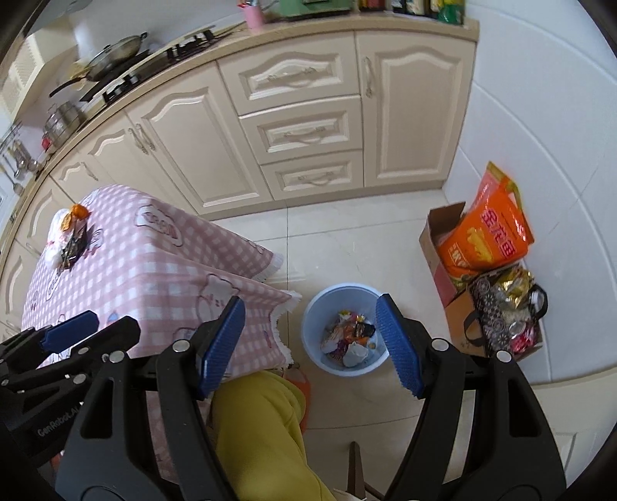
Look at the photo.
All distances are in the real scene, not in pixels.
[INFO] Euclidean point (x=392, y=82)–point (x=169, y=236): 73 cm
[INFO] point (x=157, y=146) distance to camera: 73 cm
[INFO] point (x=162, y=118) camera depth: 64 cm
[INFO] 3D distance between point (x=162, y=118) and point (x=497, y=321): 120 cm
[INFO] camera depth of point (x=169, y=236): 28 cm
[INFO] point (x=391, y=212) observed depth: 102 cm
